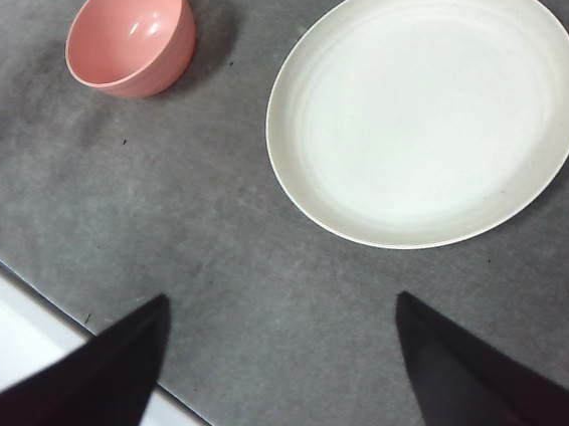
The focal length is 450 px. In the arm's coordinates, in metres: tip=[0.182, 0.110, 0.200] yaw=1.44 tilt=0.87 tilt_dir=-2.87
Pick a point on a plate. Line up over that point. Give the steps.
Plate: pixel (424, 109)
Where the gripper would land: (405, 359)
Offset right in the image ≈ 0.032 m
Offset up in the image ≈ 0.167 m
Image right, in the arm's axes = (cos(yaw), sin(yaw)) = (cos(1.44), sin(1.44)) = (0.130, 0.991)
Image up, in the arm's axes = (-sin(yaw), cos(yaw)) = (-0.991, 0.130)
Move = offset right × image right + offset up × image up = 0.032 × (0.130, 0.991) + 0.167 × (-0.991, 0.130) = (-0.161, 0.053) m
Goal = tip + move = (0.182, 0.110) + (-0.161, 0.053) = (0.021, 0.163) m
Distance to move = √((-0.161)² + 0.053²) = 0.169 m
Lined up before the move (within 0.02 m)? 0.169 ≥ 0.02, so no
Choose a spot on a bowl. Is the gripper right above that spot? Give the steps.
Bowl: pixel (134, 30)
Where the gripper would land: (405, 359)
Offset right in the image ≈ -0.235 m
Offset up in the image ≈ 0.319 m
Image right, in the arm's axes = (cos(yaw), sin(yaw)) = (cos(1.44), sin(1.44)) = (0.130, 0.991)
Image up, in the arm's axes = (-sin(yaw), cos(yaw)) = (-0.991, 0.130)
Move = offset right × image right + offset up × image up = -0.235 × (0.130, 0.991) + 0.319 × (-0.991, 0.130) = (-0.347, -0.191) m
Goal = tip + move = (0.182, 0.110) + (-0.347, -0.191) = (-0.165, -0.081) m
Distance to move = √((-0.347)² + (-0.191)²) = 0.396 m
Lined up (within 0.02 m)? 0.396 ≥ 0.02, so no
